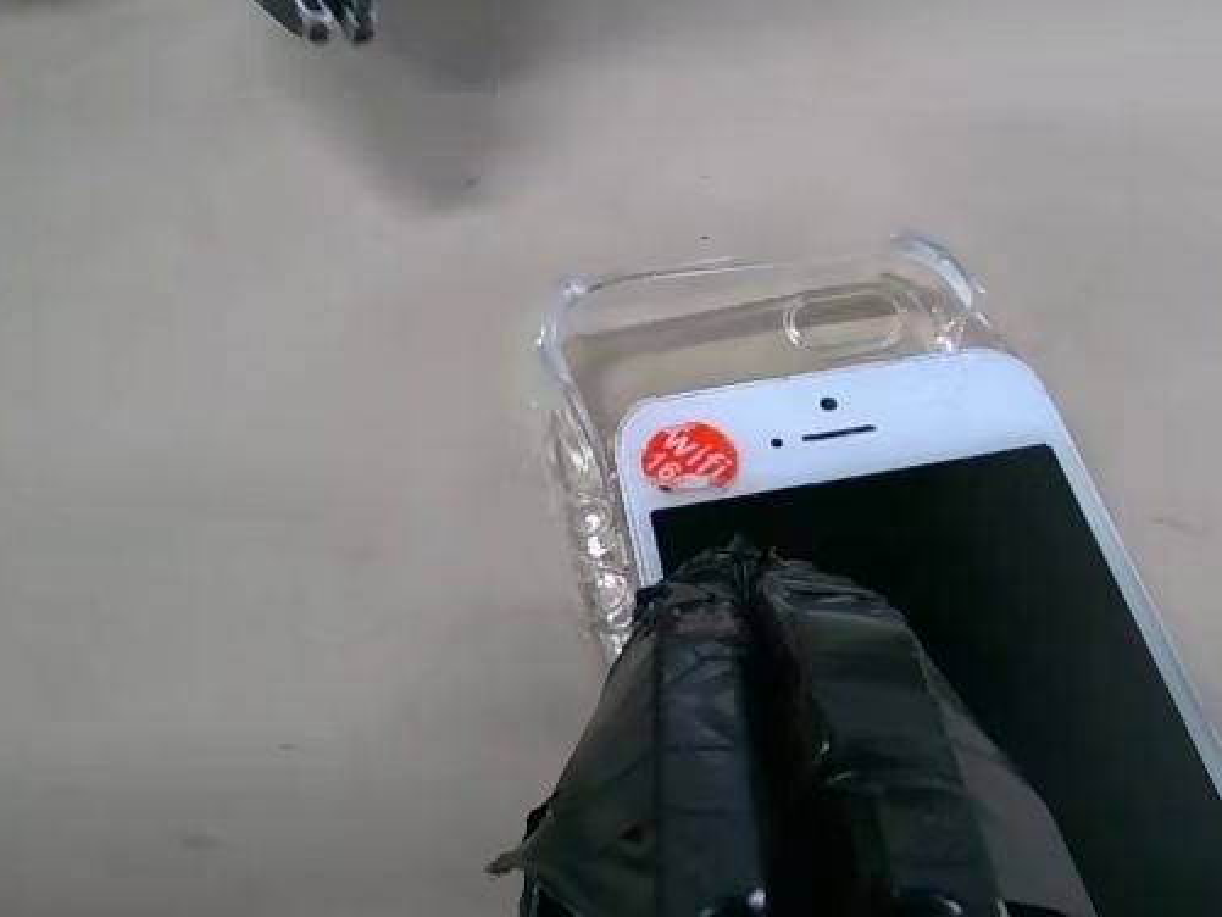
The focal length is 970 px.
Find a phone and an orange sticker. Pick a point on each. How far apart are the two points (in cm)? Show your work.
Phone: at (925, 476), depth ≈ 10.8 cm
Orange sticker: at (691, 454), depth ≈ 10.5 cm
Gap across the image ≈ 2.6 cm
Depth gap = 10.8 − 10.5 = 0.3 cm
Straight-line distance = √(gap across the image² + depth gap²) = √(2.6² + 0.3²) = 2.6 cm
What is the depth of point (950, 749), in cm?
6.2
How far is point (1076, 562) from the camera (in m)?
0.10
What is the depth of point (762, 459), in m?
0.11
